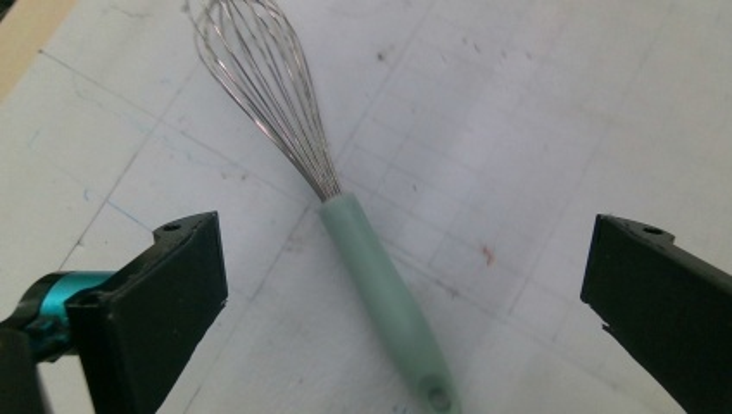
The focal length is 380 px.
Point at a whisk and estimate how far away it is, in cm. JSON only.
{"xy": [247, 43], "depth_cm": 25.6}
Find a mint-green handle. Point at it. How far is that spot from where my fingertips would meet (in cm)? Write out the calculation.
Where the fingertips would meet: at (398, 231), depth ≈ 11.4 cm
Mint-green handle: at (392, 307), depth ≈ 20.1 cm
Forward = object depth − fingertip depth = 20.1 − 11.4 = 8.7 cm
Right of the fingertips ≈ 0.5 cm
Down from the fingertips ≈ 4.7 cm
Total distance = √(forward² + right² + down²) = √(8.7² + 0.5² + 4.7²) = 9.9 cm
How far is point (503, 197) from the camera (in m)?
0.205
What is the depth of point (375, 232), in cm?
21.3
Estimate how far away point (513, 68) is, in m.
0.220
